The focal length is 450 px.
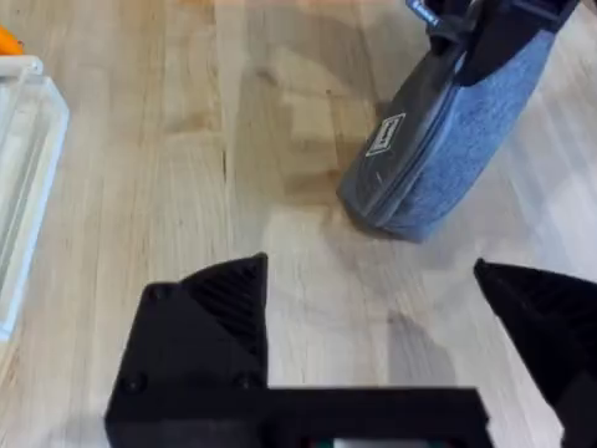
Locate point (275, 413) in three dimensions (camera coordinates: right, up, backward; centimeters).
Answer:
(-0.5, -4.4, -10.4)

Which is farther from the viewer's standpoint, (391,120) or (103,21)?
(103,21)

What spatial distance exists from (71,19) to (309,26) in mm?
207

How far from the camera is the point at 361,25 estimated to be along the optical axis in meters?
0.41

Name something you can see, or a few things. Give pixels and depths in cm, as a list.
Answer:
- bag (439, 137): 27.1 cm

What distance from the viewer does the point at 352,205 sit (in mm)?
338

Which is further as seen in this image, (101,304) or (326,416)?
(101,304)

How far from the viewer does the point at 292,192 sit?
0.34 m

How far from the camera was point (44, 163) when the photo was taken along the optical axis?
0.33 m

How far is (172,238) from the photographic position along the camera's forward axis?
32.1 cm

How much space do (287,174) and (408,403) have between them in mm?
258

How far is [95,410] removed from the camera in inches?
10.84

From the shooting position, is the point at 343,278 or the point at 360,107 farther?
the point at 360,107

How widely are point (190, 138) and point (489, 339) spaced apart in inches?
10.29

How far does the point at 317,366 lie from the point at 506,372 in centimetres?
12.6

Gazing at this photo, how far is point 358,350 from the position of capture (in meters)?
0.30

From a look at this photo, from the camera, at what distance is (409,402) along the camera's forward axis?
0.10 metres

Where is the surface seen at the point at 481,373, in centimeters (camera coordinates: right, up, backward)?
(12.1, -9.9, -30.7)
